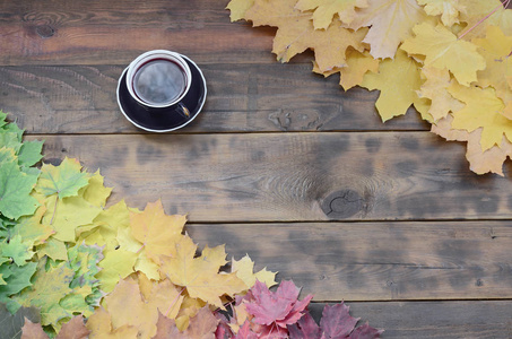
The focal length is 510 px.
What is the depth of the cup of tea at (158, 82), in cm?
90.8
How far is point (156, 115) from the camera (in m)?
0.945
